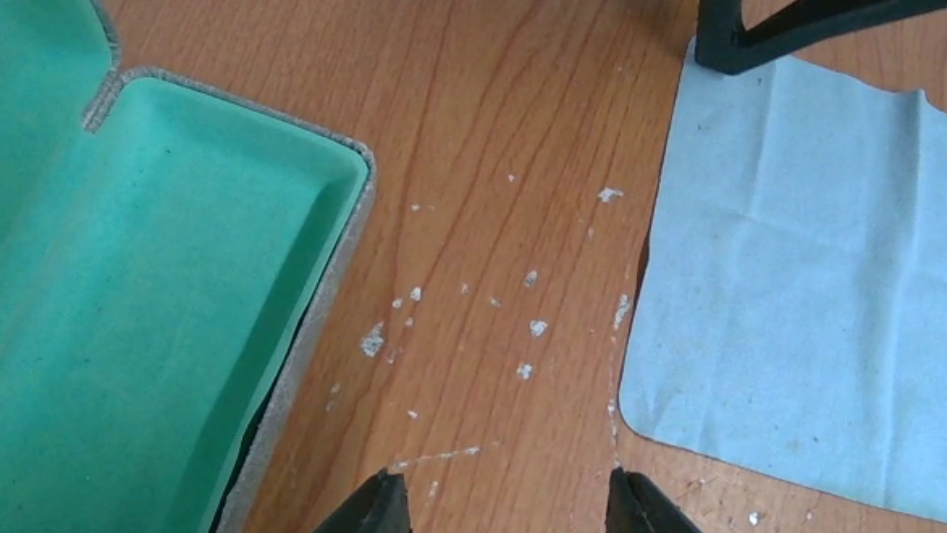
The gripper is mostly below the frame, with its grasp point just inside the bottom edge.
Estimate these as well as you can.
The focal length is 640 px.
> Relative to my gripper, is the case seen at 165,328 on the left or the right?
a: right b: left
b
